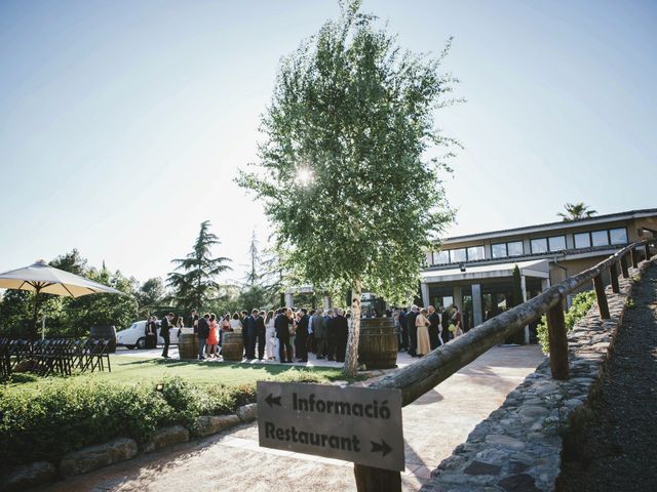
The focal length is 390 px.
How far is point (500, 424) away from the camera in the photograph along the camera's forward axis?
327 cm

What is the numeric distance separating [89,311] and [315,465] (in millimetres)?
27496

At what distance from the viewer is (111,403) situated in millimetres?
5070

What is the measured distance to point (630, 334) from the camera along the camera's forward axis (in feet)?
20.9

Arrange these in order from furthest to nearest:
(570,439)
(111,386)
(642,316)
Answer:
(642,316), (111,386), (570,439)

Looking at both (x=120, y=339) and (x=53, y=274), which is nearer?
(x=53, y=274)

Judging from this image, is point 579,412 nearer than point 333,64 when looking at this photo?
Yes

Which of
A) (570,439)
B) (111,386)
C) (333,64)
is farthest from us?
(333,64)

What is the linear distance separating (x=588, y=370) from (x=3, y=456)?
611 cm

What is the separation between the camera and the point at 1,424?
4.20 metres

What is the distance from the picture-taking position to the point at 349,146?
32.0 ft

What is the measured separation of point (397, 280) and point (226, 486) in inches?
272

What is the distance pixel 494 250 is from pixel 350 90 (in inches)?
851

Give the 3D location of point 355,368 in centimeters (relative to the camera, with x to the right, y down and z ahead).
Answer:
(68, 307, 981)

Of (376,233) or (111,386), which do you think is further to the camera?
(376,233)

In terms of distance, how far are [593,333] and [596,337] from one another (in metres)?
0.35

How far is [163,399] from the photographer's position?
5711 mm

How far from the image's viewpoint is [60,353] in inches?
444

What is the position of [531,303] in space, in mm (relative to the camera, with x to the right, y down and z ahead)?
(1790, 512, 3465)

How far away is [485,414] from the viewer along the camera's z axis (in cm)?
567

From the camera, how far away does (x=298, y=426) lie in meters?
1.51

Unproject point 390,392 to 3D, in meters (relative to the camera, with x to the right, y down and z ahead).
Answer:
(0.21, 0.50, 1.34)

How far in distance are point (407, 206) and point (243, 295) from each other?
34.1 metres
